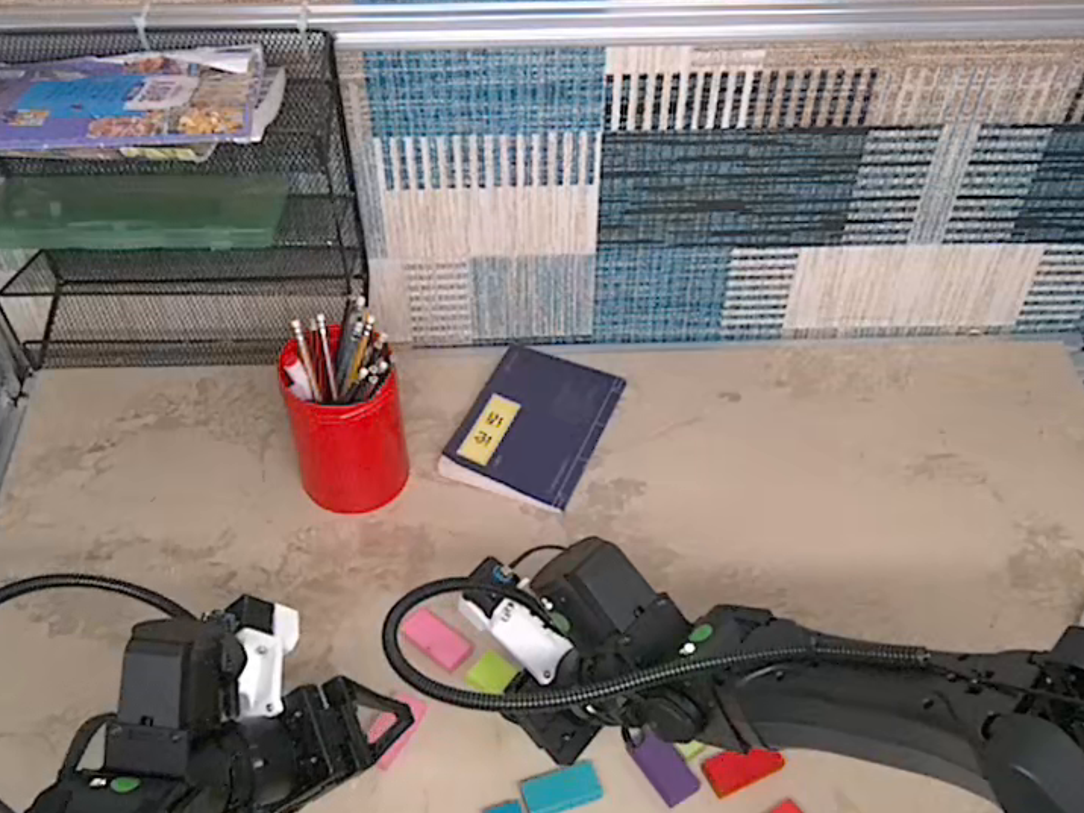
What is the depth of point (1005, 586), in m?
1.051
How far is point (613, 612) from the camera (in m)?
0.724
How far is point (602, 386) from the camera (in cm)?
120.0
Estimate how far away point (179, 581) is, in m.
1.061
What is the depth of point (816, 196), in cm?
114.1
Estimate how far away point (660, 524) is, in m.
1.125
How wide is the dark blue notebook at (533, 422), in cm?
14.9
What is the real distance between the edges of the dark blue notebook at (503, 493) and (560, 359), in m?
0.177
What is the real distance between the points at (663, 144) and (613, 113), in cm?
6.0
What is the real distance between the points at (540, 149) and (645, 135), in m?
0.099
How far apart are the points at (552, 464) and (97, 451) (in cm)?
45.9
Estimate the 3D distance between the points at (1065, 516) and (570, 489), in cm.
47.5
